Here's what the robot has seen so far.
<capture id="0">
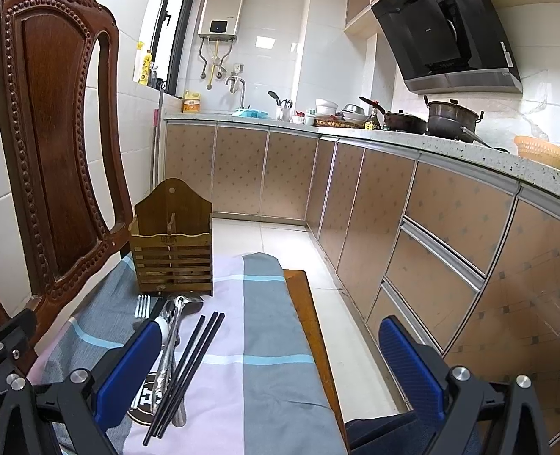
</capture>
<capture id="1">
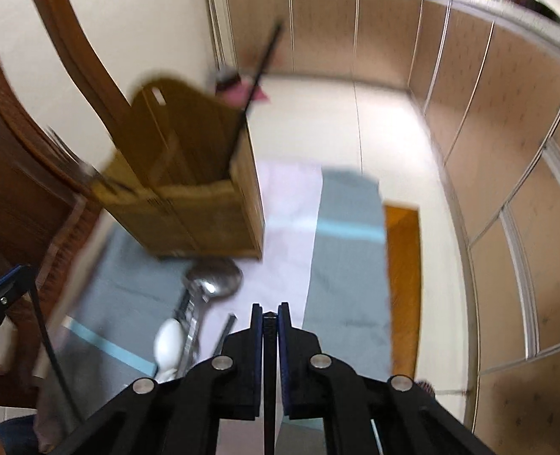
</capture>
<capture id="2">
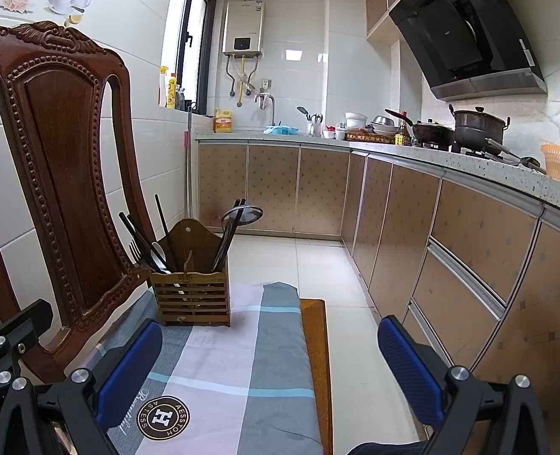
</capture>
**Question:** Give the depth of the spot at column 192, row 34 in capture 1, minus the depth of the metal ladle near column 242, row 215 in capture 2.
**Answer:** 20.5 inches

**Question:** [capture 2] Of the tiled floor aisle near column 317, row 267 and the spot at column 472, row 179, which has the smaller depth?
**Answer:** The spot at column 472, row 179

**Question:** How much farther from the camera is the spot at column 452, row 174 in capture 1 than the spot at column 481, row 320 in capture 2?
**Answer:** 15.6 inches

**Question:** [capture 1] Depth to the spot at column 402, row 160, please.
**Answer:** 40.3 inches

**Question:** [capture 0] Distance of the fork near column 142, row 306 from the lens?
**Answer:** 15.7 inches

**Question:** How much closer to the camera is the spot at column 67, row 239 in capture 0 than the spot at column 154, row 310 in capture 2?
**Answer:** 8.1 inches

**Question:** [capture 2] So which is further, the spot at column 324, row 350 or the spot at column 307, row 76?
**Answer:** The spot at column 307, row 76

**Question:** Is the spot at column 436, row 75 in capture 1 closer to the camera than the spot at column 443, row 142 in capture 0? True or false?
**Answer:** False

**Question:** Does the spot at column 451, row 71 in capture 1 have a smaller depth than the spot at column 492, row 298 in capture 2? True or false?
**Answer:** False

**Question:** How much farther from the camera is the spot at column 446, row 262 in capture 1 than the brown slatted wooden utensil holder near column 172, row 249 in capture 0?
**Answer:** 13.1 inches

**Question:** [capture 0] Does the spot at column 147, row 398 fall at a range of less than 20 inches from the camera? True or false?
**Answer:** True

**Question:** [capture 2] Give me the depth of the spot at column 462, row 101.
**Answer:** 45.9 inches

